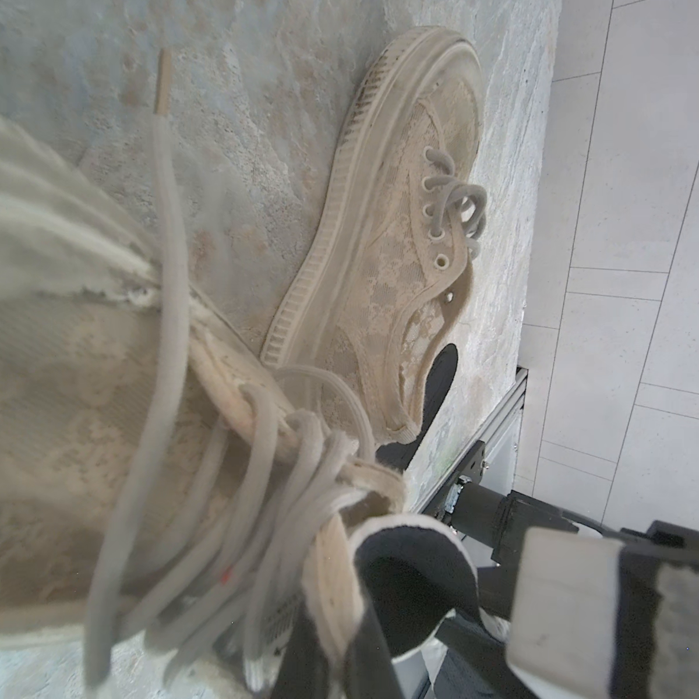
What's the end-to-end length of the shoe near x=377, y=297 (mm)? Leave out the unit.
195

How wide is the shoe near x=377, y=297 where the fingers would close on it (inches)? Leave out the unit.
3.5

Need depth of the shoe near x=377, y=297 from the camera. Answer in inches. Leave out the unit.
7.5

